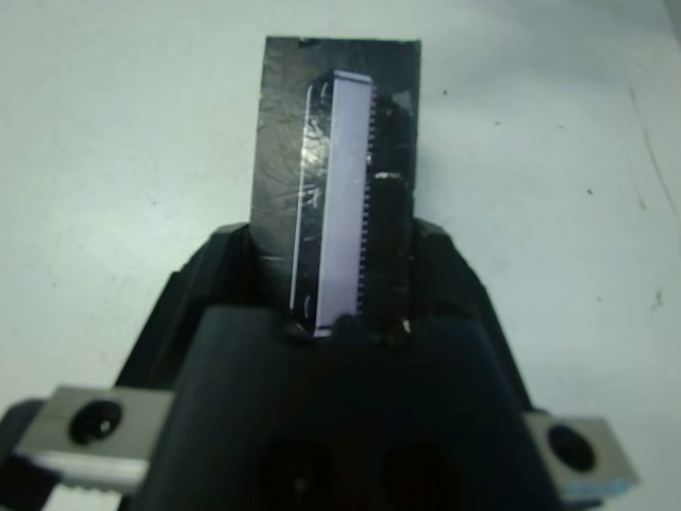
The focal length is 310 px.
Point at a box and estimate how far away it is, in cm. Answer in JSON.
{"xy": [332, 202], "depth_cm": 9.6}
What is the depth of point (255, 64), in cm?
14.7
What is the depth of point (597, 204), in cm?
14.5
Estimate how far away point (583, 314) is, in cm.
12.9
